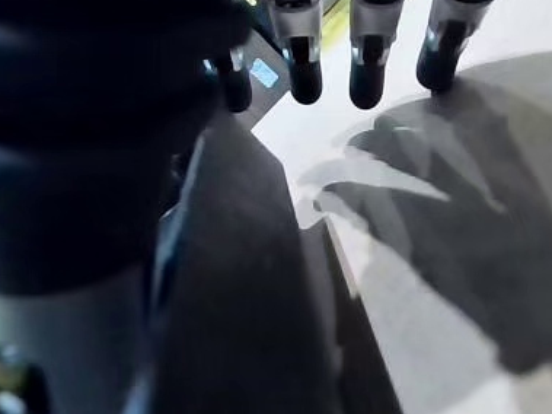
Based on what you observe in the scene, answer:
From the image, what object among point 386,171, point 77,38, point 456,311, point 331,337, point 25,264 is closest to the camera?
point 77,38

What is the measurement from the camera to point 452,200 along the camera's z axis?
4.89 inches

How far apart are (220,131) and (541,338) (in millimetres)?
105

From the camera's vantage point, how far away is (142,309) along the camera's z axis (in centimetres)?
9.6

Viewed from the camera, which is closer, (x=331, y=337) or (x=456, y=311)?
(x=456, y=311)

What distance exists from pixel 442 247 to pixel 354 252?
0.032 meters

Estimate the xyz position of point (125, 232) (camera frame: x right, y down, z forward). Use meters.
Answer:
(-0.027, 0.005, 0.087)

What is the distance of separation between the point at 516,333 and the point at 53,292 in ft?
0.291

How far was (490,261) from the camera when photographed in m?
0.103

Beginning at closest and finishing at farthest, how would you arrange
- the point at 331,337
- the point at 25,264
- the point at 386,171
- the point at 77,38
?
the point at 77,38 → the point at 25,264 → the point at 331,337 → the point at 386,171

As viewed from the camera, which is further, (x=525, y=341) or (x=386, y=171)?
(x=386, y=171)

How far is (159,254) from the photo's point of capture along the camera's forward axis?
0.098m

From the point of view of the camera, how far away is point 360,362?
117mm

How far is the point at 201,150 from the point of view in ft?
0.436

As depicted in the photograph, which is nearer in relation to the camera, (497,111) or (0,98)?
(0,98)

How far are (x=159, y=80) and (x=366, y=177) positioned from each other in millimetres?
105

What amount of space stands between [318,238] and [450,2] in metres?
0.089

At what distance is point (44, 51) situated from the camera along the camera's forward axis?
6.2cm

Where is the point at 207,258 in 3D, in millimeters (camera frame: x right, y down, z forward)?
(-16, 12, 108)

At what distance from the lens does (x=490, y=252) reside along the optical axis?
105 millimetres

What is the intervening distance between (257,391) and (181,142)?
5.4 centimetres

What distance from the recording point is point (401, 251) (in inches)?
5.08

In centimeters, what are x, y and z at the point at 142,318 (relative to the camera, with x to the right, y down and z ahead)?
(-2.7, 2.3, 9.7)
